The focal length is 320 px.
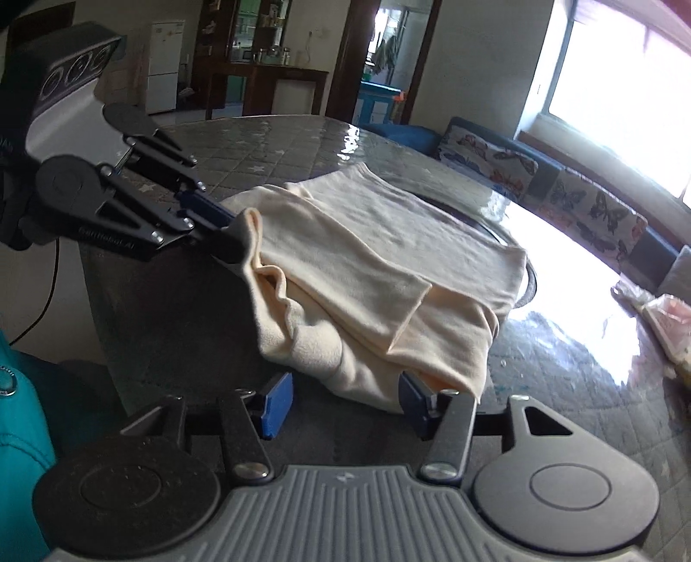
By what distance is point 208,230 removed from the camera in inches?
7.50

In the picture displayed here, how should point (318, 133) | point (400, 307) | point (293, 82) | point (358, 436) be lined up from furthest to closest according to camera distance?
point (293, 82)
point (318, 133)
point (400, 307)
point (358, 436)

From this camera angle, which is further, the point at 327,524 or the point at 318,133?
the point at 318,133

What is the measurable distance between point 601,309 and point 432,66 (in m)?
2.22

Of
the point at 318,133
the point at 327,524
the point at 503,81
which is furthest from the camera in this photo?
the point at 503,81

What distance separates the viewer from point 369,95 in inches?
117.00

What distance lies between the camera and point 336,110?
2.55 meters

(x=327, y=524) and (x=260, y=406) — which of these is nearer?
(x=327, y=524)

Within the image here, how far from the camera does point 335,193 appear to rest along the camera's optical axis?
1.281 ft

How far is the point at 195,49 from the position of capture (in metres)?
3.27

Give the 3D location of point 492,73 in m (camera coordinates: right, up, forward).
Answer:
(0.954, 1.478, 1.548)

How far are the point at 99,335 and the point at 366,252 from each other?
216mm

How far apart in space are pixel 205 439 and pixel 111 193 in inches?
5.60

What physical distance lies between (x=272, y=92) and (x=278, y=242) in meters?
3.16

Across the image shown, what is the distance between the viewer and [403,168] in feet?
1.82

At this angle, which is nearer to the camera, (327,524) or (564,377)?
(327,524)

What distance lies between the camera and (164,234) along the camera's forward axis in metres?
0.16

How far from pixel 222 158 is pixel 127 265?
28.2 centimetres

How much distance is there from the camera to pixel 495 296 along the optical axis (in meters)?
0.29

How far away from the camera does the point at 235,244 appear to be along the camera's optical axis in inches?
7.79

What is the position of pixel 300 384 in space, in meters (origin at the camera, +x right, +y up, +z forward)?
(-0.027, -0.049, 0.181)

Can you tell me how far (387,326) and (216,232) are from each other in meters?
0.13

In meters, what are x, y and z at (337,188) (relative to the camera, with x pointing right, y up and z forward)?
(-0.012, 0.145, 0.403)
